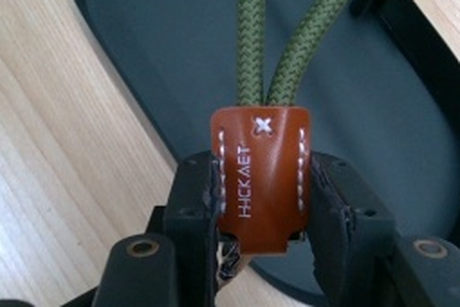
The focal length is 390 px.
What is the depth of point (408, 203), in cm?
22.7
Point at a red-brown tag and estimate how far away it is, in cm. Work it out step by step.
Position in the image: (258, 134)
Edges: (260, 107), (260, 253)
Apparent size = 253 - 107 = 146 px
True size ≈ 3.6 cm
Depth = focal length * true size / apparent size = 390 * 3.6 / 146 = 9.6 cm
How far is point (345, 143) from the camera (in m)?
0.23
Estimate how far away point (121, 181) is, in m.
0.23
